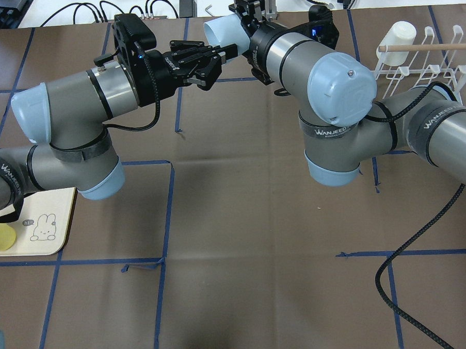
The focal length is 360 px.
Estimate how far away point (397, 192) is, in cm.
83.2
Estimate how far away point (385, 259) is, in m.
0.78
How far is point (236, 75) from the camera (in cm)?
99.2
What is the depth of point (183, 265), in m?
0.79
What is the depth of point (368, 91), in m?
0.41
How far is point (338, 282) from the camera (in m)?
0.76
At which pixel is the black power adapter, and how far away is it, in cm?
(188, 6), 120.1 cm
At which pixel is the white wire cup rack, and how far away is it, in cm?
(459, 54), 98.3 cm
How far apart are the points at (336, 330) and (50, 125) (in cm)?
62.3
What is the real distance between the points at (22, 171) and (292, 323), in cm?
55.3
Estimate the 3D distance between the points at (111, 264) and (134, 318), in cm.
13.1
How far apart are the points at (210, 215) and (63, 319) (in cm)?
37.0
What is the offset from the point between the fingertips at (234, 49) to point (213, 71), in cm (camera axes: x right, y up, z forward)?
-2.8, -5.3, -5.6
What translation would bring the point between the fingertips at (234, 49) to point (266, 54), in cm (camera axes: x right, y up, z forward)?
5.3, -4.0, -9.9
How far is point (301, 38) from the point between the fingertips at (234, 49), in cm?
17.3
